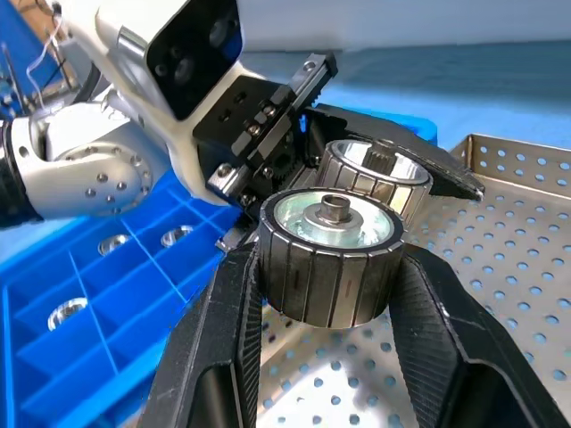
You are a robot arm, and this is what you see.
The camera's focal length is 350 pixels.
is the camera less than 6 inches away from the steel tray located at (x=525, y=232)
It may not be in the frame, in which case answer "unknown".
no
